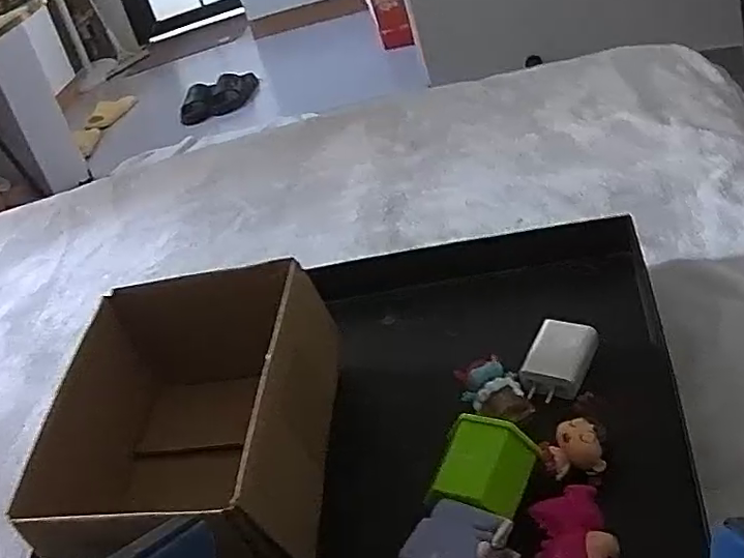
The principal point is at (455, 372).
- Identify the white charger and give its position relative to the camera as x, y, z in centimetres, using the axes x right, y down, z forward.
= [5.9, 1.4, 45.4]
